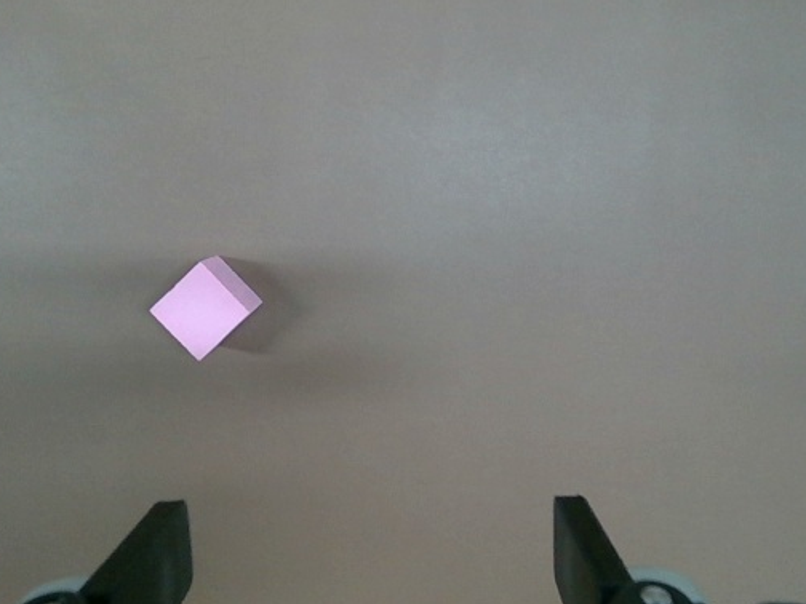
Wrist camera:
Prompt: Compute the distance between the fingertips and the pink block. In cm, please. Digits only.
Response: 38.9

